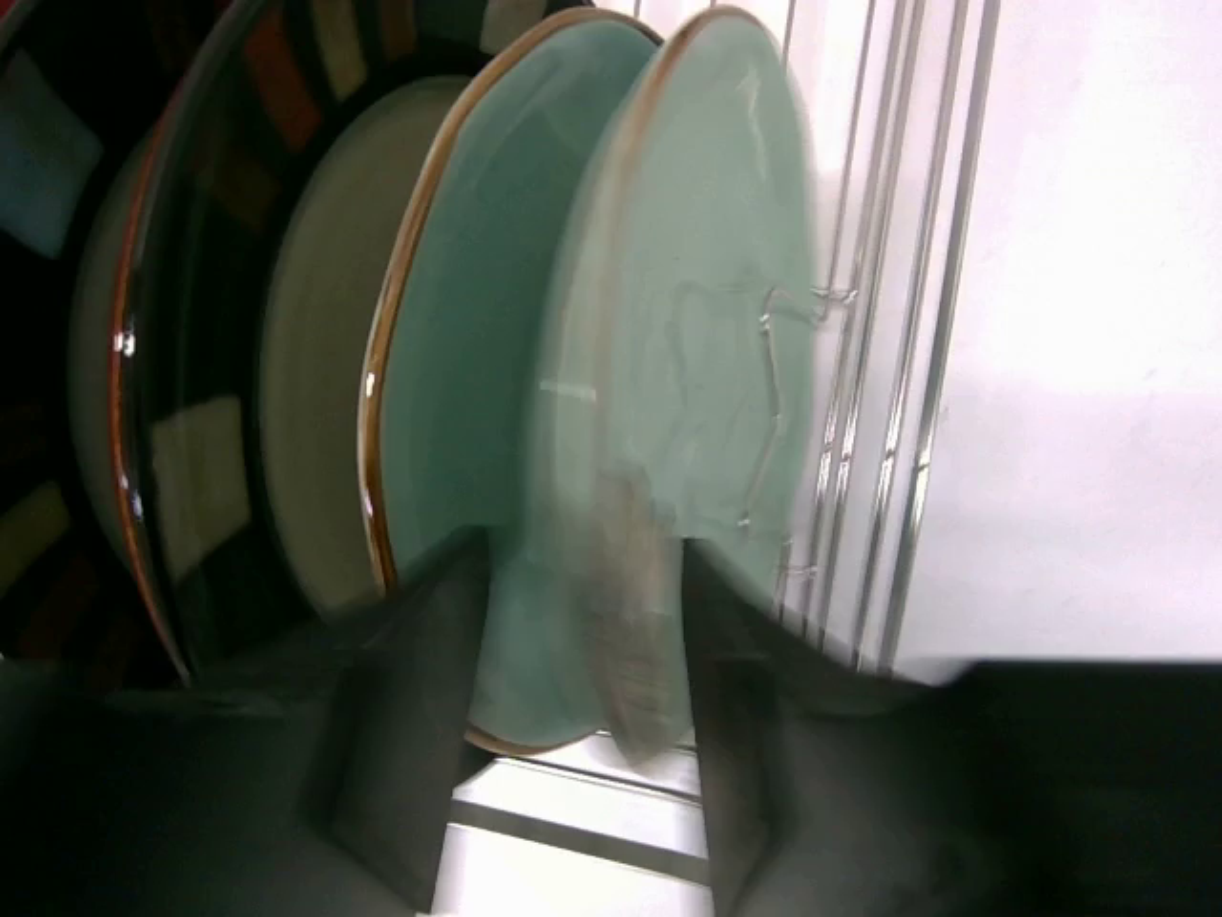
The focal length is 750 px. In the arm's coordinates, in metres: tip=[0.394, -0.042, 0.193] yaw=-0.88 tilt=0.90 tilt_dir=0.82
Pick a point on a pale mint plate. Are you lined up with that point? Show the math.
Pale mint plate: at (707, 287)
Spot straight below the gripper: (590, 544)
Offset right in the picture ~ 0.023 m
Offset up in the picture ~ 0.065 m
Picture right, in the arm's axes = (cos(yaw), sin(yaw)) = (cos(-0.88), sin(-0.88)) = (0.637, -0.771)
Picture up, in the arm's axes = (-sin(yaw), cos(yaw)) = (0.771, 0.637)
Move = offset right * picture right + offset up * picture up = 0.023 * (0.637, -0.771) + 0.065 * (0.771, 0.637) = (0.065, 0.024) m
Target = tip + move = (0.394, -0.042) + (0.065, 0.024) = (0.459, -0.018) m
Length of the move = sqrt(0.065**2 + 0.024**2) = 0.069 m
Lined up (within 0.02 m)? 0.069 >= 0.02, so no
